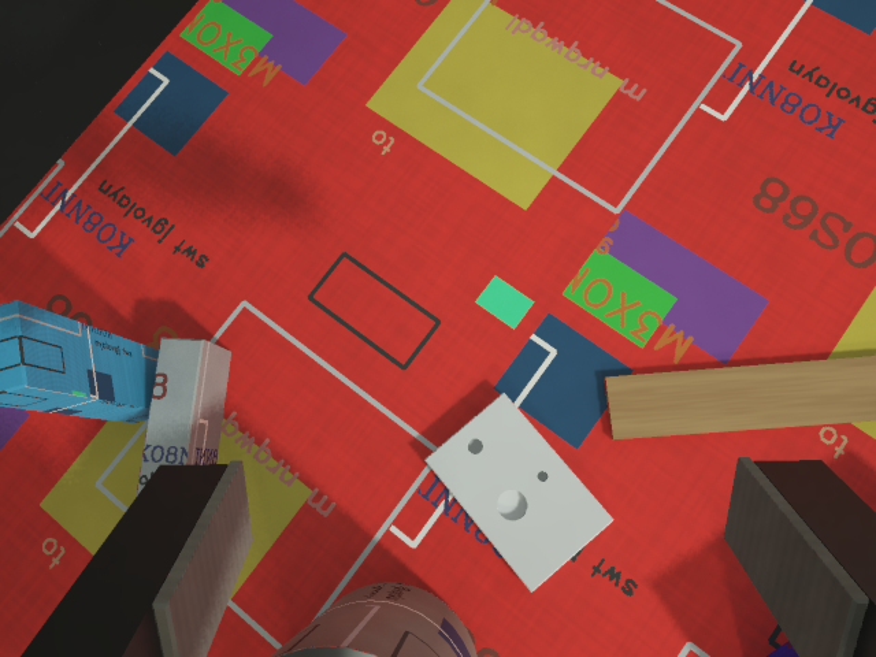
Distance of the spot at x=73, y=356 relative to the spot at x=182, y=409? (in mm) 48
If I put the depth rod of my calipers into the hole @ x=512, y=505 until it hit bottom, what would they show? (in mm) 4
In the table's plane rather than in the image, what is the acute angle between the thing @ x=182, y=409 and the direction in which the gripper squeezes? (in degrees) 86
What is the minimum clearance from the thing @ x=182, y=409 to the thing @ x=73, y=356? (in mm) 5
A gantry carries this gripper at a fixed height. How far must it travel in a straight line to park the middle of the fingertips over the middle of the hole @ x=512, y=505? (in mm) 12
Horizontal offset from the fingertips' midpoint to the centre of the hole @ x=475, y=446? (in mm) 17
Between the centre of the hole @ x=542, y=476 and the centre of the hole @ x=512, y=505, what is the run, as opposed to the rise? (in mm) 17
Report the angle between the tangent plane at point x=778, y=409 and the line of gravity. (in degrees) 90
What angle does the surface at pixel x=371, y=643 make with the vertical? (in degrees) 0
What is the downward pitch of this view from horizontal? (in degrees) 77
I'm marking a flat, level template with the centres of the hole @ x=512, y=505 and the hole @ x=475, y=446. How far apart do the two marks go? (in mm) 28
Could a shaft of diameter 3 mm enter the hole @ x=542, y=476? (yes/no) yes
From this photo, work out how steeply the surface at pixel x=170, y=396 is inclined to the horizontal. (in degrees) 0
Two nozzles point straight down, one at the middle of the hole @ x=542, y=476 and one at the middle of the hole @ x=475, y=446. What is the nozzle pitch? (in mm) 31
